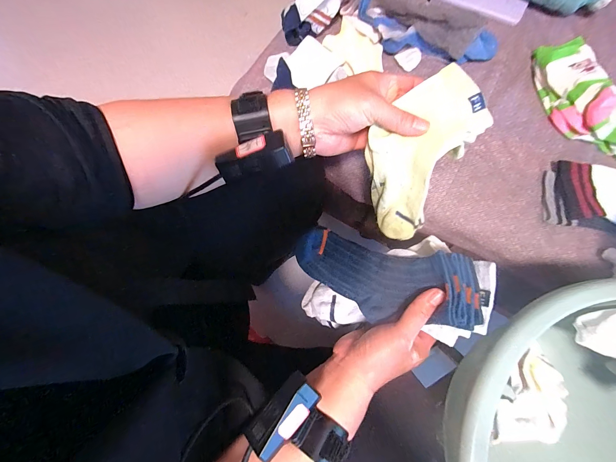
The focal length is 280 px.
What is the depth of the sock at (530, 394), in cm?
36.5
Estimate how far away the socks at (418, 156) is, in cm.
30.0
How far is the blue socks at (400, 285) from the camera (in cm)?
31.4
